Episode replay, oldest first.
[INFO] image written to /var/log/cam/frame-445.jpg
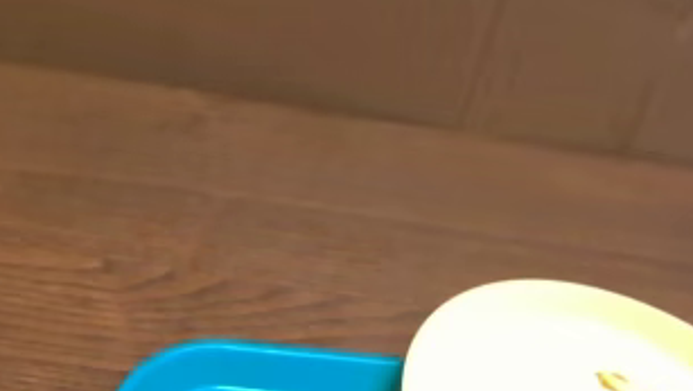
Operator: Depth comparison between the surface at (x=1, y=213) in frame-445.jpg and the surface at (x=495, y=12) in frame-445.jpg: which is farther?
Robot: The surface at (x=495, y=12) in frame-445.jpg is further.
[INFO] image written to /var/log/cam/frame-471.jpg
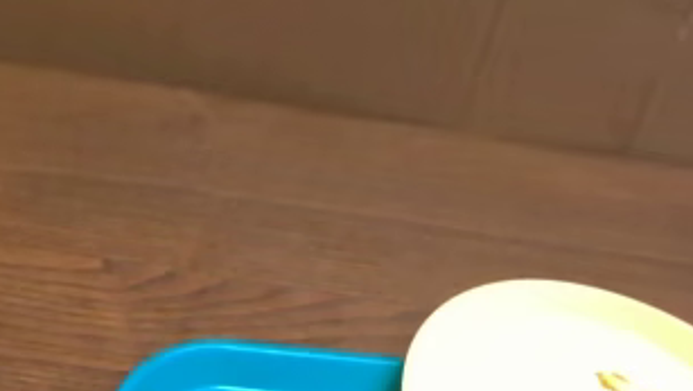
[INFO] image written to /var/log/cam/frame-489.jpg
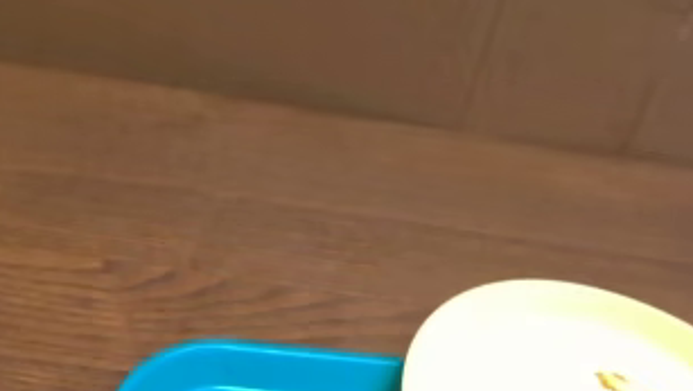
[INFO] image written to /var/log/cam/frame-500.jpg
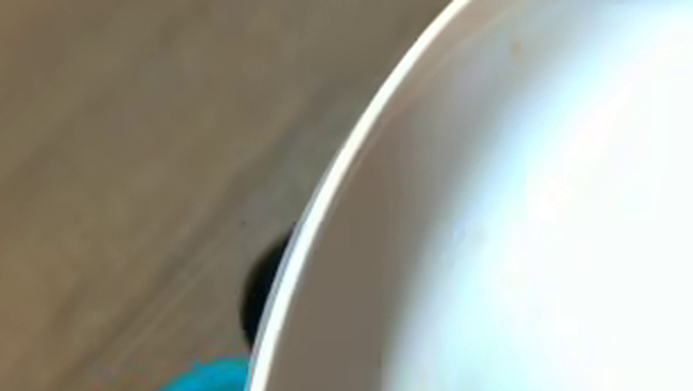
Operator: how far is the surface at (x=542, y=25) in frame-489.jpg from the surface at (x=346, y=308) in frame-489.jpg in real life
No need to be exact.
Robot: That's roughly 31 centimeters.
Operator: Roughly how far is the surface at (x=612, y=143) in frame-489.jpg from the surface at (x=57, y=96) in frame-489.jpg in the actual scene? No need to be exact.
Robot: I'd say 46 centimeters.
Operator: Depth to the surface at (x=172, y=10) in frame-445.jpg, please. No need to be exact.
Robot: The depth is 57 centimeters.
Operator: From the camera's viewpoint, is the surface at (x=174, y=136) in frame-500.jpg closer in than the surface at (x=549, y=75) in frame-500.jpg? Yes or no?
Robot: no
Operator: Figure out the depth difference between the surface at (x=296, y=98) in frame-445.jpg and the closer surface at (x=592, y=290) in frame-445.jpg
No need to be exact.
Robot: By about 24 centimeters.
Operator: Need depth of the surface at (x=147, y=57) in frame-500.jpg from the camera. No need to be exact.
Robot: Depth: 38 centimeters.
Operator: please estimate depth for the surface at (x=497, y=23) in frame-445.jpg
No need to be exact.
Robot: Looks like 59 centimeters.
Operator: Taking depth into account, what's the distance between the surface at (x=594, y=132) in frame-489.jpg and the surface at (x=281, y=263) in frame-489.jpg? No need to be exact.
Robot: It comes to 34 centimeters.
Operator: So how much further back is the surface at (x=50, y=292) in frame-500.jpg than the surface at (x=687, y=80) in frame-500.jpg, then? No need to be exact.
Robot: About 23 centimeters.
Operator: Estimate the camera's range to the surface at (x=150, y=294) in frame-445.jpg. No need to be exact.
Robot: That's 37 centimeters.
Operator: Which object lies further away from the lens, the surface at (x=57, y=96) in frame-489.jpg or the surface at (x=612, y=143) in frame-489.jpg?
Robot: The surface at (x=612, y=143) in frame-489.jpg is further.
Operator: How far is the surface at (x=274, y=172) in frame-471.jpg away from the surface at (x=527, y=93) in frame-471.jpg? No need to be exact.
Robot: Around 24 centimeters.
